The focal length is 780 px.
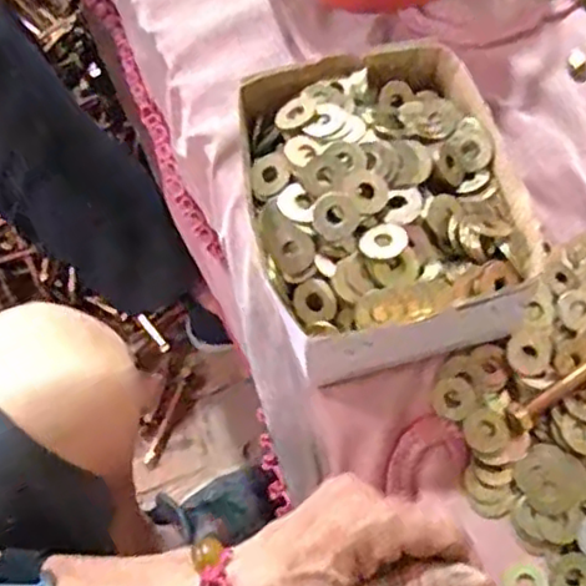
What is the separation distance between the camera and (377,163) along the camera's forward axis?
423mm

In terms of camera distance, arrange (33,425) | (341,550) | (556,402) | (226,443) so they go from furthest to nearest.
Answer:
1. (226,443)
2. (556,402)
3. (33,425)
4. (341,550)

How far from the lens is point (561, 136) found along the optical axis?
0.502 m

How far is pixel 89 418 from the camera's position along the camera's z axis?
0.400 meters

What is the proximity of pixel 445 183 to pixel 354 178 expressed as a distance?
0.053 metres

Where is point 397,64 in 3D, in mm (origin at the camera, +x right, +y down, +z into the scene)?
(63, -137, 472)

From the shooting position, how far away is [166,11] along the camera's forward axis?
578 millimetres

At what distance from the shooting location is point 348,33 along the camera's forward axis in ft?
1.865

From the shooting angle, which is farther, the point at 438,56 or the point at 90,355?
the point at 438,56

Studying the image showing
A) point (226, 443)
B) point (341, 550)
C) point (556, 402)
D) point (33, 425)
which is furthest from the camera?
point (226, 443)

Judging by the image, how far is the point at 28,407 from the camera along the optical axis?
0.390m

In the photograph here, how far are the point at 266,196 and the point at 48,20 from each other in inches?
24.41

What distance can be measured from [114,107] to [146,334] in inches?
11.01

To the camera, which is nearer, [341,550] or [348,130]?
[341,550]

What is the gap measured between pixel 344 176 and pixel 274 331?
0.402ft

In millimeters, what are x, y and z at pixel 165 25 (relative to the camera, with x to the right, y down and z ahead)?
(-92, -193, 572)

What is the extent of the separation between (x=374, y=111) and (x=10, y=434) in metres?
0.265

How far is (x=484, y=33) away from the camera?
558mm

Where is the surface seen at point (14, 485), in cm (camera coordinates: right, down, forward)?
(-14.2, 9.8, 39.6)

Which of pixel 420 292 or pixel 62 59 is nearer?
pixel 420 292

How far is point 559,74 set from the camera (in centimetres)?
53.2

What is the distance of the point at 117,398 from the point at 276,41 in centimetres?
28.9

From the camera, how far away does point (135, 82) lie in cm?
68.4
